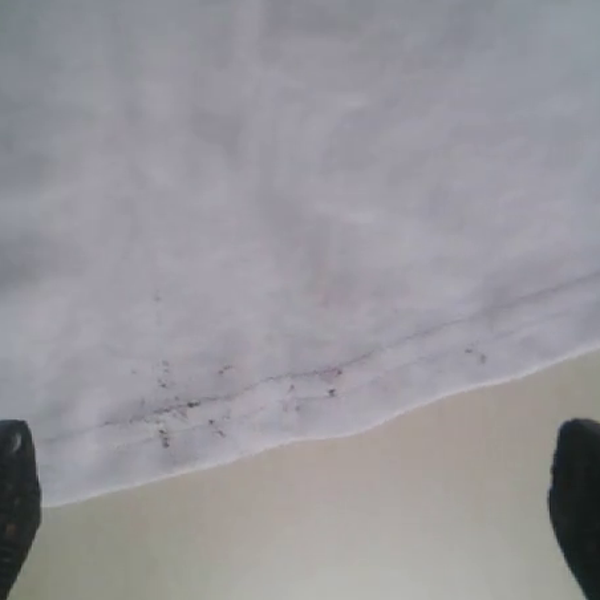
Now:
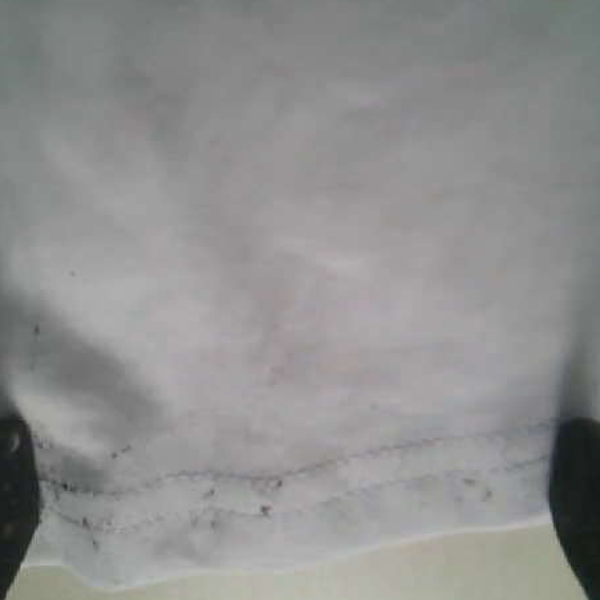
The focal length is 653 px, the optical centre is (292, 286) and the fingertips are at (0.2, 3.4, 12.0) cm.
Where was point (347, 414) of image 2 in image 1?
[379, 318]
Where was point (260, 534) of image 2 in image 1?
[331, 408]
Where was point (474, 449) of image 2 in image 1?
[470, 328]
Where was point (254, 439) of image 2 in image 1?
[317, 345]
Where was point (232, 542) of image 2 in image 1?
[313, 417]
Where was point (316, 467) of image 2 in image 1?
[363, 358]
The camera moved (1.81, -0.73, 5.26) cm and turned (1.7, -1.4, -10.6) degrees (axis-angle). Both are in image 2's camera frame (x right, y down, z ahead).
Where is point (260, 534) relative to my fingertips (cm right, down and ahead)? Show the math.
Match in image 1: (331, 408)
Lens distortion: small
Corrected for the turn = (331, 408) rotated by (-1.7, 1.4, 10.6) degrees = (322, 435)
Parallax in y = 435 − 534 = -99 px
Pixels from centre = 435 − 286 = 149 px
Depth = (focal length × move down − pixels from centre × move ahead) ÷ parallax = (653 × (-0.73) − 149 × 5.26) ÷ (-99) = (-476.69 − 783.74) ÷ (-99) = -1260.43 ÷ (-99) = 12.7 cm
Right of the camera = (x − centre x) × depth ÷ focal length = (260 − 292) × 12.7 ÷ 653 = -0.6 cm
Down from the camera = (y − centre y) × depth ÷ focal length = (534 − 286) × 12.7 ÷ 653 = 4.8 cm
From the fingertips = (right, down, depth) − fingertips = (-0.6, 4.8, 12.7) − (0.2, 3.4, 12.0) = (-0.8, 1.4, 0.7) cm
Is that point where the fingertips would close? maybe
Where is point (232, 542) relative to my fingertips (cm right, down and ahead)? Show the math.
Match in image 1: (313, 417)
Lens distortion: small
Corrected for the turn = (313, 417) rotated by (-1.7, 1.4, 10.6) degrees = (303, 440)
Parallax in y = 440 − 542 = -102 px
Pixels from centre = 440 − 286 = 154 px
Depth = (focal length × move down − pixels from centre × move ahead) ÷ parallax = (653 × (-0.73) − 154 × 5.26) ÷ (-102) = (-476.69 − 810.04) ÷ (-102) = -1286.73 ÷ (-102) = 12.6 cm
Right of the camera = (x − centre x) × depth ÷ focal length = (232 − 292) × 12.6 ÷ 653 = -1.2 cm
Down from the camera = (y − centre y) × depth ÷ focal length = (542 − 286) × 12.6 ÷ 653 = 4.9 cm
From the fingertips = (right, down, depth) − fingertips = (-1.2, 4.9, 12.6) − (0.2, 3.4, 12.0) = (-1.4, 1.5, 0.6) cm
Is that point where the fingertips would close? maybe
